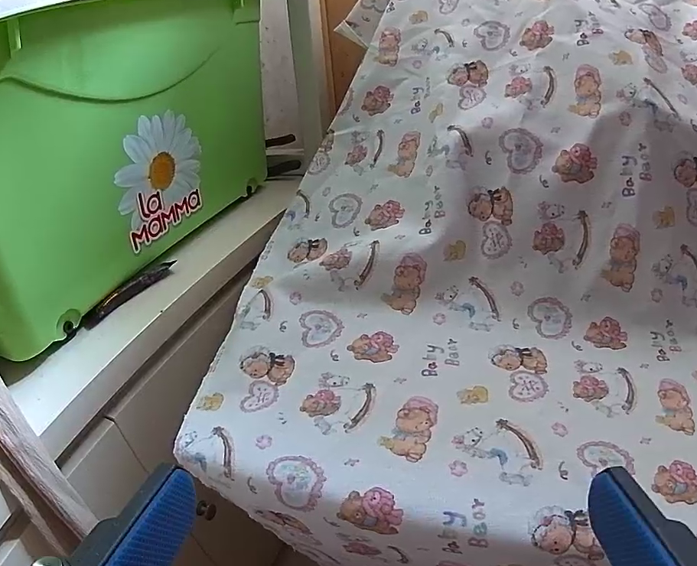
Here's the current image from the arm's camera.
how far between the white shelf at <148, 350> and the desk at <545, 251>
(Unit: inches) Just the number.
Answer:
12.5
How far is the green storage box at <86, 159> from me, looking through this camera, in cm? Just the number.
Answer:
31.6
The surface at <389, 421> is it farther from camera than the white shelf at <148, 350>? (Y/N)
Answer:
N
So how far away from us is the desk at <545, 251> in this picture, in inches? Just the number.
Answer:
13.0
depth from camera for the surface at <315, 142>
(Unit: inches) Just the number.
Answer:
22.8
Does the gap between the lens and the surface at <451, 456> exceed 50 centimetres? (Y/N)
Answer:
N
